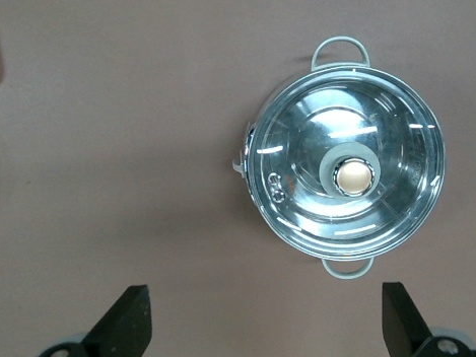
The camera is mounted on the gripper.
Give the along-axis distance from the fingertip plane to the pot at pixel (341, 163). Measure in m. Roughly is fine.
approx. 0.27 meters
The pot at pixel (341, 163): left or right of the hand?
right
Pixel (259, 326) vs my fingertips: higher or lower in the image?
lower
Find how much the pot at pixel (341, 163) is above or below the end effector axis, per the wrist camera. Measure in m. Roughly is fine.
up: 0.01 meters
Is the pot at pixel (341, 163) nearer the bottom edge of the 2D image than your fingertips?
no
